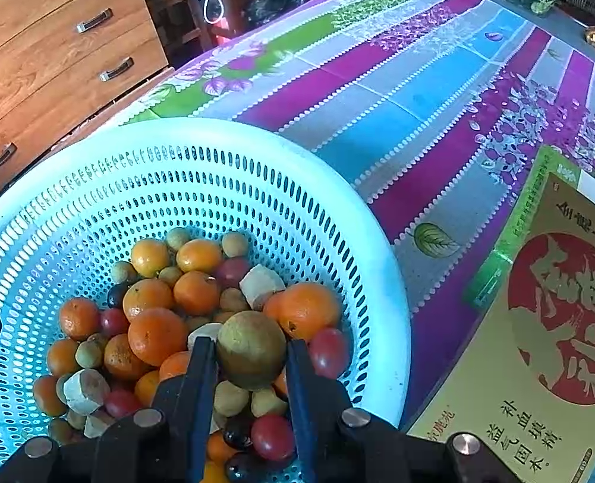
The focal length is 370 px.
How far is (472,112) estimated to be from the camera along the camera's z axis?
423 millimetres

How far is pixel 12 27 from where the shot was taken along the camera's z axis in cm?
56.9

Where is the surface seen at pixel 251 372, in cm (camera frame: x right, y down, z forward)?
(-1.4, 4.1, 10.9)

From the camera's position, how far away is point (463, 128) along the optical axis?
0.407 metres

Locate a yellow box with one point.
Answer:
[567,337]

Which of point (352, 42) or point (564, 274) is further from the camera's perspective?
point (352, 42)

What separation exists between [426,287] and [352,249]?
124 millimetres

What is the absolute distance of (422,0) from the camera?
2.018 ft

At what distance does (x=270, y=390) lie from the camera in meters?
0.214

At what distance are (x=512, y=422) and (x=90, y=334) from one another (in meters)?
0.303

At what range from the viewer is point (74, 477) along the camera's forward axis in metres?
0.053

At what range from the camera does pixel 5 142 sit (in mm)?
726

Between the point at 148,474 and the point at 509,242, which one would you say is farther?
the point at 509,242

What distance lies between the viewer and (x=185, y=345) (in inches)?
9.46

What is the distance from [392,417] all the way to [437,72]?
18.97 inches

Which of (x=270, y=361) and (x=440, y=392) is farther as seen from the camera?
(x=440, y=392)

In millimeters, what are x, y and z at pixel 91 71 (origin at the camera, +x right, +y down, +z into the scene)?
(-559, -490, 824)

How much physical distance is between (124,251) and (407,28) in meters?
0.575

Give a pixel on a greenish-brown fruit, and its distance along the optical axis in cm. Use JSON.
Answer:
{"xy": [252, 350], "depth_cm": 11.0}
